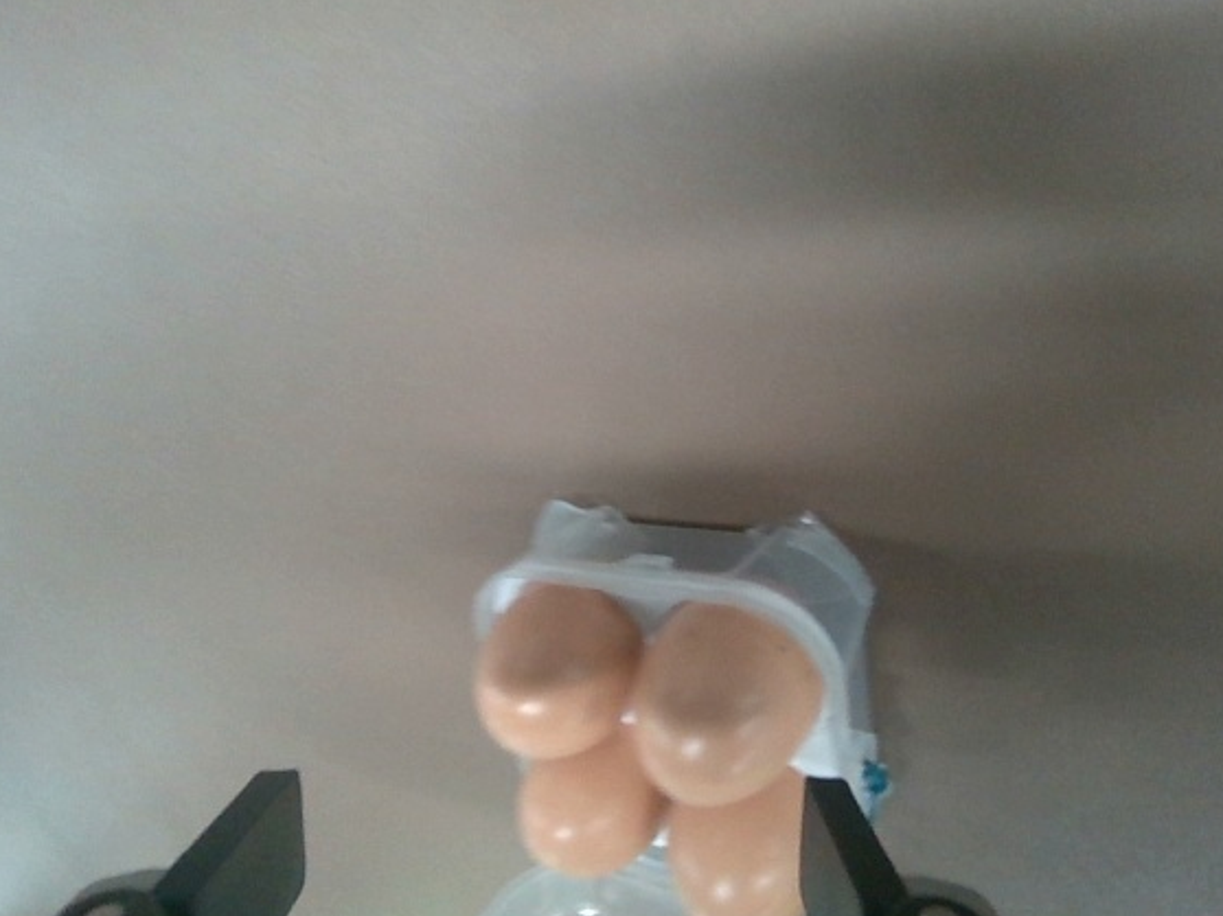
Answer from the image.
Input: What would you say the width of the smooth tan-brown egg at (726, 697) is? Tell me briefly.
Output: Around 3.9cm, I'd say.
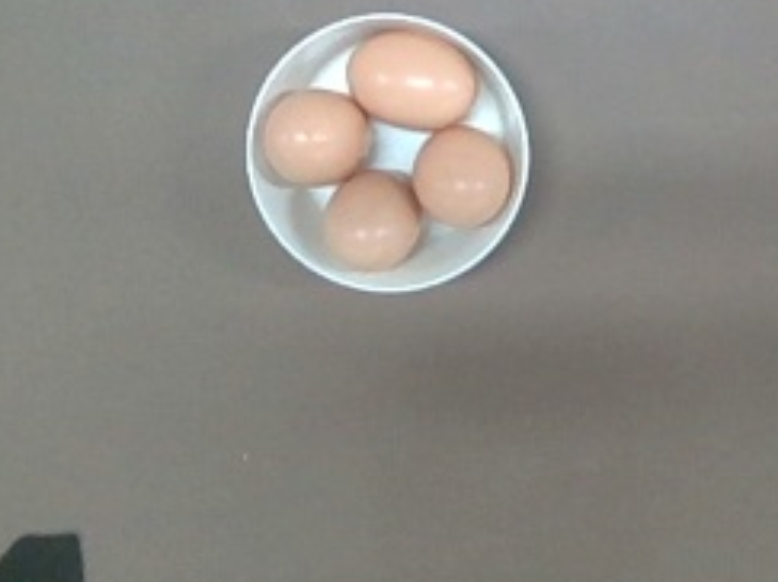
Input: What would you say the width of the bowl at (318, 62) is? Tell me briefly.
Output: Around 12.0cm, I'd say.
